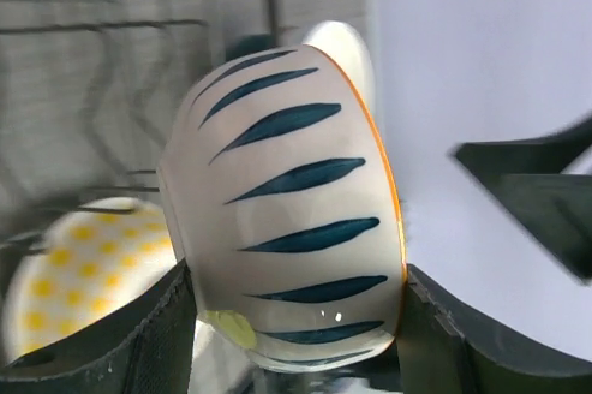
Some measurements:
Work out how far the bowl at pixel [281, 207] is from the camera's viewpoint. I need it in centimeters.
11.5 cm.

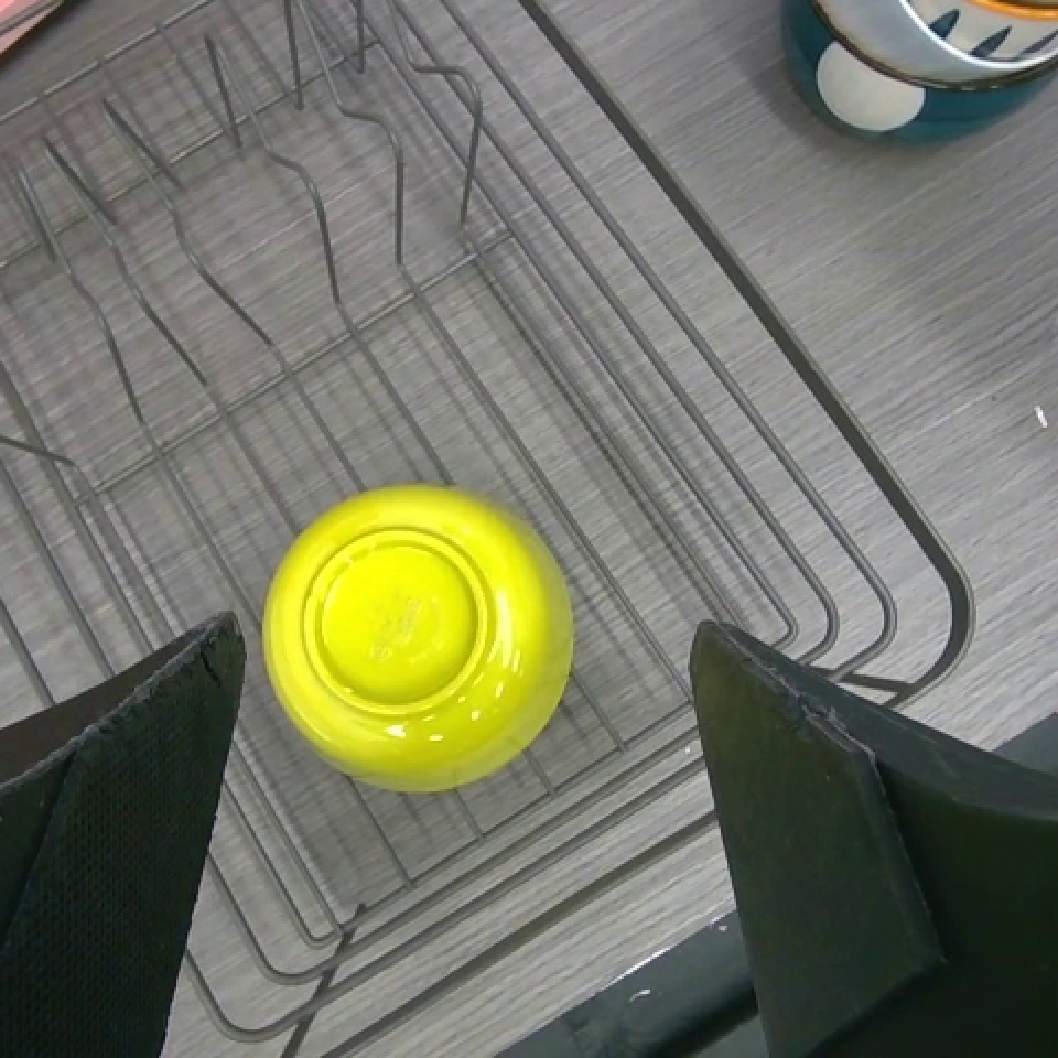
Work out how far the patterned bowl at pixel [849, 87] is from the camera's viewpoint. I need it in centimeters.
31.6 cm.

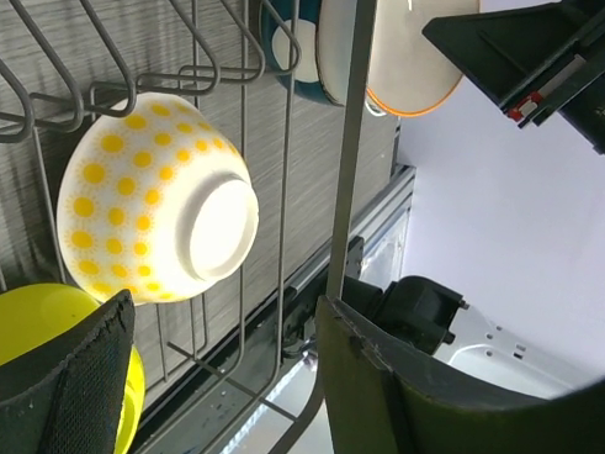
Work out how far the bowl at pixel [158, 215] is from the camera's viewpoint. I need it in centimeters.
21.9 cm.

